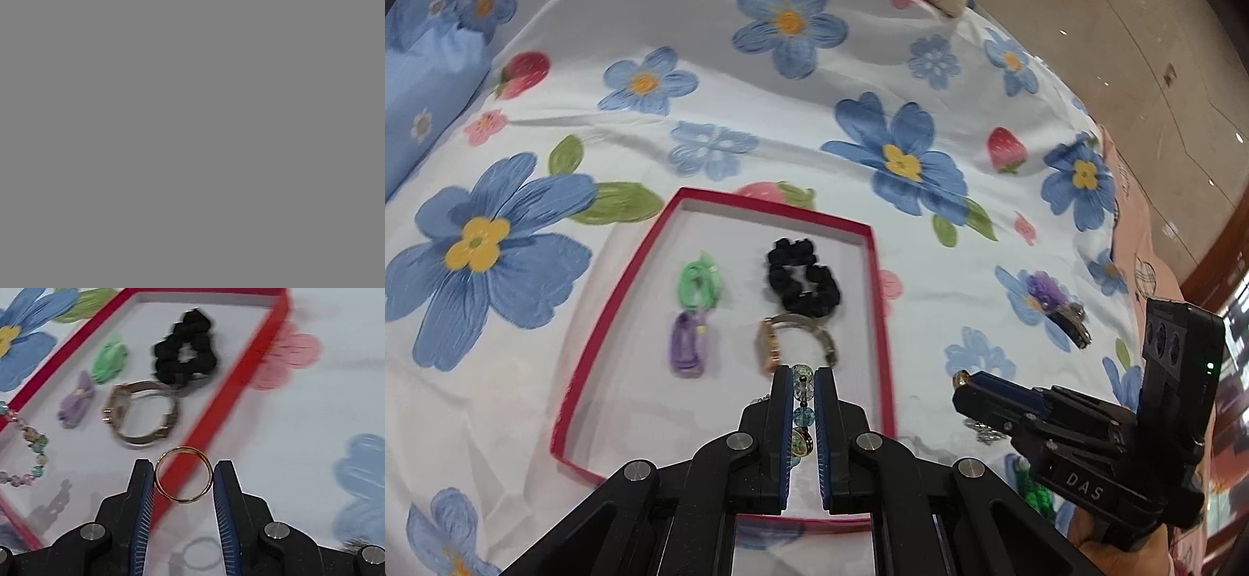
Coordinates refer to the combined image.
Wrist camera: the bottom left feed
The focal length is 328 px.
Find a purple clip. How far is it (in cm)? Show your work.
Pixel: (77, 405)
Edges: (61, 426), (91, 380)
Size in the image = sqrt((91 - 61)**2 + (426 - 380)**2) = 55 px
Actual size ~ 5.2 cm
Depth = focal length * actual size / size in the image = 328 * 5.2 / 55 = 31.0 cm
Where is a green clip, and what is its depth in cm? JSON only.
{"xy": [110, 356], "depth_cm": 32.5}
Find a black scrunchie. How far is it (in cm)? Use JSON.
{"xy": [186, 347], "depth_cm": 28.8}
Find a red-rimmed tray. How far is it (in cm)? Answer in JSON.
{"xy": [228, 386], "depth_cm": 22.4}
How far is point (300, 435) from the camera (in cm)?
20.5
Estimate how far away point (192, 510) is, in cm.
19.3
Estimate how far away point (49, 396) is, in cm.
33.1
